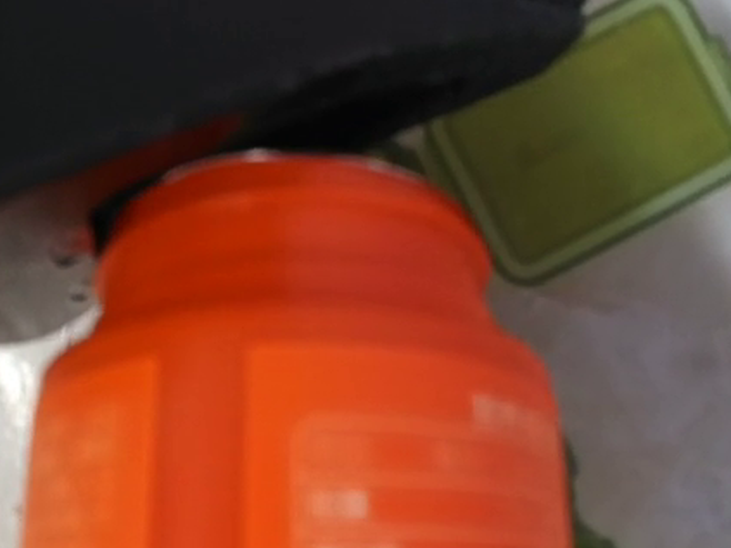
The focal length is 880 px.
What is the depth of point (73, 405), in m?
0.07
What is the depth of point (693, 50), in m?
0.11
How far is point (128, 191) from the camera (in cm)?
7.5
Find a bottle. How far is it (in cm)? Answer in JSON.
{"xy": [299, 457], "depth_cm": 5.9}
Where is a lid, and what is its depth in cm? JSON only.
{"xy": [579, 156], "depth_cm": 11.2}
